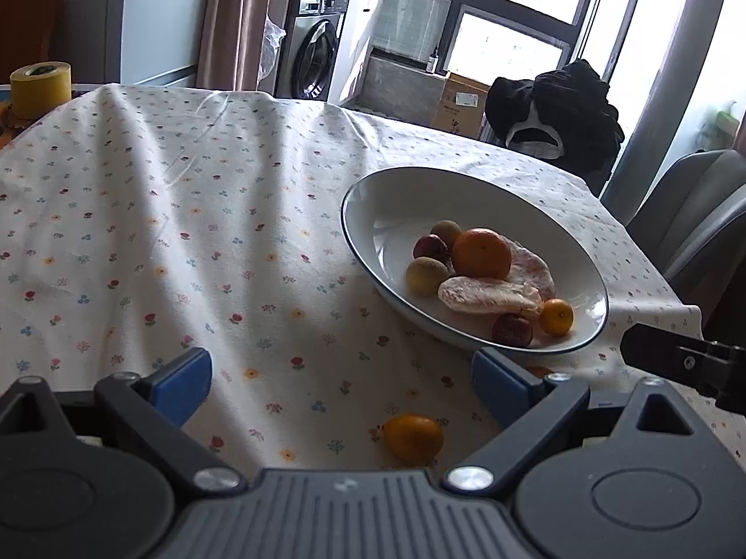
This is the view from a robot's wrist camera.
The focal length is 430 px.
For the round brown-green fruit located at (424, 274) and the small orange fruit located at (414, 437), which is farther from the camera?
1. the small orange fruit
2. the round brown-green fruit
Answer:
2.
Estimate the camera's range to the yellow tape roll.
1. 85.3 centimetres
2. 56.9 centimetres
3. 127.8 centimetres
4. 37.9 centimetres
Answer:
4.
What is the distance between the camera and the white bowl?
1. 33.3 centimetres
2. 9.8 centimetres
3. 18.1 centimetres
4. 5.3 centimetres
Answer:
1.
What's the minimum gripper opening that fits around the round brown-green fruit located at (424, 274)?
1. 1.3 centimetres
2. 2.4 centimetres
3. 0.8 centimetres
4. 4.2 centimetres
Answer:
2.
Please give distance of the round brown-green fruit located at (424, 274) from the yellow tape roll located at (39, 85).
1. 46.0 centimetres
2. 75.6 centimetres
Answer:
1.
